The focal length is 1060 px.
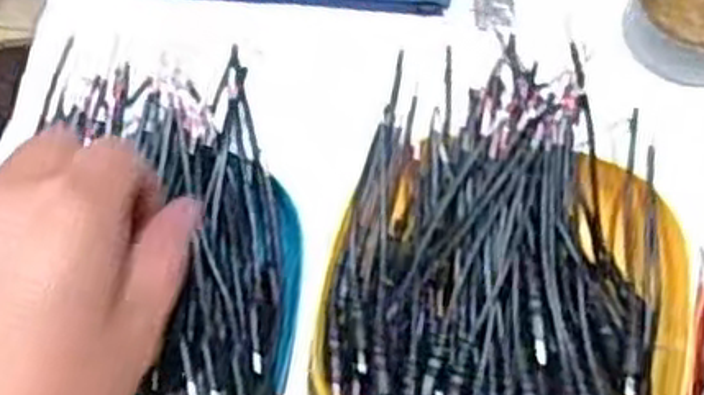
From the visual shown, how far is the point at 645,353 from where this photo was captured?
0.395m

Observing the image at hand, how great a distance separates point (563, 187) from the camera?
1.350ft

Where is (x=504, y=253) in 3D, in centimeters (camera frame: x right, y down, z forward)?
(5.8, 2.1, 40.3)

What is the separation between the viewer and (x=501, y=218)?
0.408 meters

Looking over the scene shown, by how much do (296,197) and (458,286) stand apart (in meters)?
0.074

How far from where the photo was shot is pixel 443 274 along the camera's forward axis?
40.4 centimetres

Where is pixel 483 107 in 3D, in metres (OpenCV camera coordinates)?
(0.052, -0.036, 0.422)

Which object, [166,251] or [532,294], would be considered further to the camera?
[532,294]

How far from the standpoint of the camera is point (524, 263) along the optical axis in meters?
0.402

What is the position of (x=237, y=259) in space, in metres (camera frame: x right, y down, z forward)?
(-0.044, 0.024, 0.413)

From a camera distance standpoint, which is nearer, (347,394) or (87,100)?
(347,394)

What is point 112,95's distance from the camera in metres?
0.434

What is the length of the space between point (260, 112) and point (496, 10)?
13.5 cm

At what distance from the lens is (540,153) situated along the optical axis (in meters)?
0.415

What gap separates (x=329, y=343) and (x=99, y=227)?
11.8 cm

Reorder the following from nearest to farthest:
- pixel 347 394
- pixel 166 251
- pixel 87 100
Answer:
pixel 166 251, pixel 347 394, pixel 87 100

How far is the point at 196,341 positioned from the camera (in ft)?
1.298

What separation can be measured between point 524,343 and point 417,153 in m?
0.088

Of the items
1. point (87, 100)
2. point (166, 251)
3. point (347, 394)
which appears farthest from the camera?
point (87, 100)

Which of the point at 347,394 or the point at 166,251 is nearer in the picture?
the point at 166,251

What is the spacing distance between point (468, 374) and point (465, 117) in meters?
0.107

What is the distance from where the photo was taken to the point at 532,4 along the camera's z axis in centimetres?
50.0

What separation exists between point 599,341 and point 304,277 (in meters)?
0.114
